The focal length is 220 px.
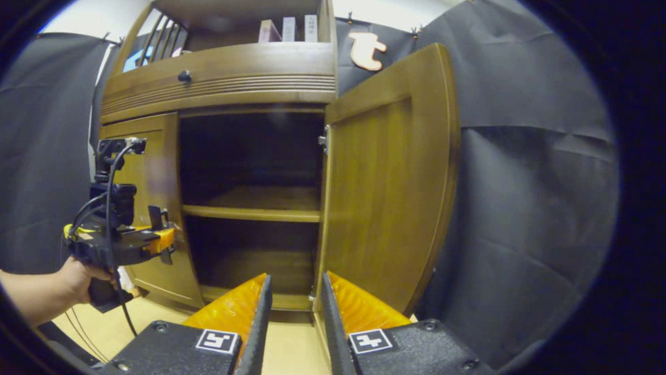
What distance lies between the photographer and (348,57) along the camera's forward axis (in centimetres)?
96.5

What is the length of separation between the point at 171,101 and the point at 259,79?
0.608ft

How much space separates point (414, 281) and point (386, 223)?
5.9cm

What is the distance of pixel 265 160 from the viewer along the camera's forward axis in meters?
0.685

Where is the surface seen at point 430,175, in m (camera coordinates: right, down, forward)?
(0.054, -0.007, 0.112)

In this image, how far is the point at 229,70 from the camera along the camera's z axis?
0.318 metres

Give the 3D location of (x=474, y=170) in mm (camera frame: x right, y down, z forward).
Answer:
(511, -70, 658)

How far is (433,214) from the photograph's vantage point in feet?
0.357

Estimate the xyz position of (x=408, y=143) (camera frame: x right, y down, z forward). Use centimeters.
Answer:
(5.0, -3.1, 13.2)

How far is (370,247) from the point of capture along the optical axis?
19.4 cm

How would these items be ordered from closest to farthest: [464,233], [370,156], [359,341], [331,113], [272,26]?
[359,341], [370,156], [331,113], [272,26], [464,233]

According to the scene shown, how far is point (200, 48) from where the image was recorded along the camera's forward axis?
1.909ft

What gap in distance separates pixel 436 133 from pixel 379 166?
7.7cm

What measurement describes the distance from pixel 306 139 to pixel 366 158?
524 millimetres

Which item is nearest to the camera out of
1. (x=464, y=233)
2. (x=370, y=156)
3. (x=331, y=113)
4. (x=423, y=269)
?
(x=423, y=269)

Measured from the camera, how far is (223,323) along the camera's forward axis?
0.234 feet

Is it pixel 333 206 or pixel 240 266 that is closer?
pixel 333 206

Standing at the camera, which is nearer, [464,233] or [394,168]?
[394,168]

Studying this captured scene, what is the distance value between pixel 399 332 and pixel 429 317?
109.8 centimetres

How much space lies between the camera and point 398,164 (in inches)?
5.81

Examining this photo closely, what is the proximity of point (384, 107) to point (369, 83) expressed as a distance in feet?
0.131

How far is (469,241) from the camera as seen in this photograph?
2.159ft

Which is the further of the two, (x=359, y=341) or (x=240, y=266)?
(x=240, y=266)
